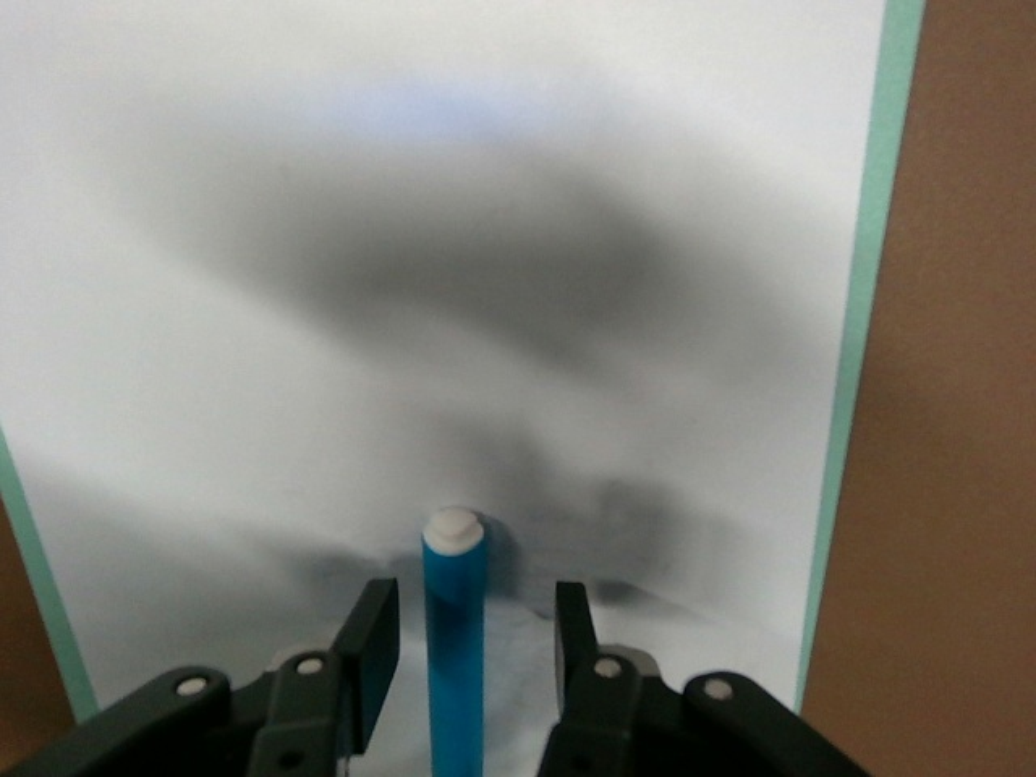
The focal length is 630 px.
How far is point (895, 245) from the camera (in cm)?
14.0
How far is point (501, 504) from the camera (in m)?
0.164
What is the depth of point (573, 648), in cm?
12.6
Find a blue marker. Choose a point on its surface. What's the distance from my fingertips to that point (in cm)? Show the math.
Where the fingertips would meet: pixel (480, 619), depth ≈ 16.4 cm
Blue marker: pixel (454, 648), depth ≈ 16.0 cm
Forward = object depth - fingertip depth = 16.0 - 16.4 = -0.4 cm
Right of the fingertips ≈ -0.7 cm
Down from the fingertips ≈ 0.6 cm
Total distance = sqrt(forward^2 + right^2 + down^2) = sqrt((-0.4)^2 + (-0.7)^2 + 0.6^2) = 1.0 cm
